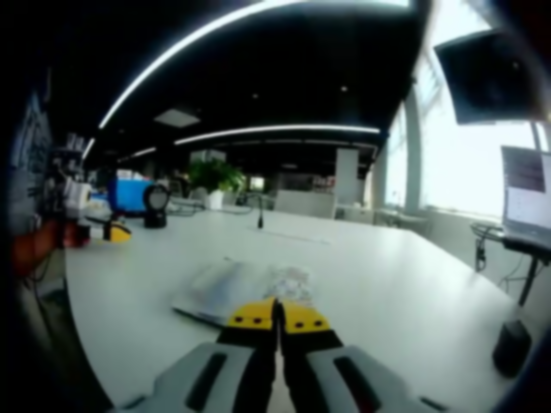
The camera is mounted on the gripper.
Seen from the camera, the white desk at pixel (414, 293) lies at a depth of 0.210 m.
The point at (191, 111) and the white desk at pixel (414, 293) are 4.536 m apart.
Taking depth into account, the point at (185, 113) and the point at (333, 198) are 3.809 m apart.
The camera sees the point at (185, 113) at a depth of 3.145 m.
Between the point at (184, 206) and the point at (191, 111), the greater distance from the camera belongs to the point at (191, 111).
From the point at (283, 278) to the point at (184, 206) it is 0.963 m.
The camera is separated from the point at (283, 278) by 0.251 m.
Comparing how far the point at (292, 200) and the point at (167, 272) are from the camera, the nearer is the point at (167, 272).
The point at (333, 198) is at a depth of 1.218 m.
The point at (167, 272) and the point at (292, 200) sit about 1.129 m from each other.
